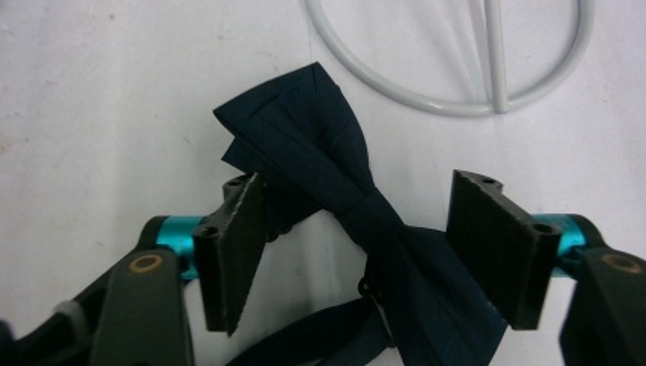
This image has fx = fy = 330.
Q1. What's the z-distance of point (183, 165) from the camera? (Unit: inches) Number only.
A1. 4.9

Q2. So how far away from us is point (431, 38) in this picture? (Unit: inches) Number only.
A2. 5.8

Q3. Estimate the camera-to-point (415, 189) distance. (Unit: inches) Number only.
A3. 5.2

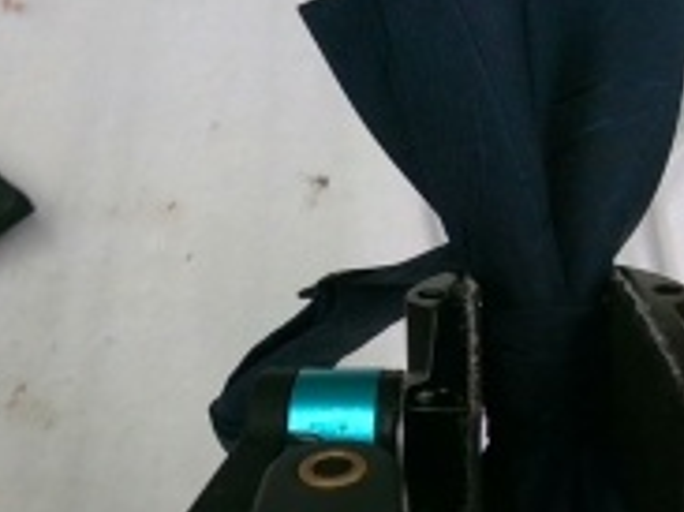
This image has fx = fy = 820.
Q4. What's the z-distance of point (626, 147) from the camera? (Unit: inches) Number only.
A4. 3.5

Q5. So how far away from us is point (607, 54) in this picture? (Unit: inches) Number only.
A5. 3.5

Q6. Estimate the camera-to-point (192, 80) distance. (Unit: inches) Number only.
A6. 12.3

